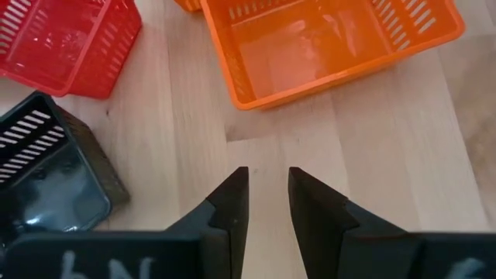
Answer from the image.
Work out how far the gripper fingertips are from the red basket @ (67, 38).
about 26.1cm
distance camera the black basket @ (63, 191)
about 22.6cm
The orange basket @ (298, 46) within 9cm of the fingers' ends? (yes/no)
no
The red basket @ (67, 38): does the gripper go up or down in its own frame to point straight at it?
up
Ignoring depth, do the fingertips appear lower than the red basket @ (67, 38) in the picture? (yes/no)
yes
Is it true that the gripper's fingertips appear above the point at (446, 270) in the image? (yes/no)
yes
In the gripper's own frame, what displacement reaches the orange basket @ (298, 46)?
right by 3.4cm; up by 5.5cm; forward by 13.9cm
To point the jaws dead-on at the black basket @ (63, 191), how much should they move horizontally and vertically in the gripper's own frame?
left by 17.8cm; down by 6.7cm
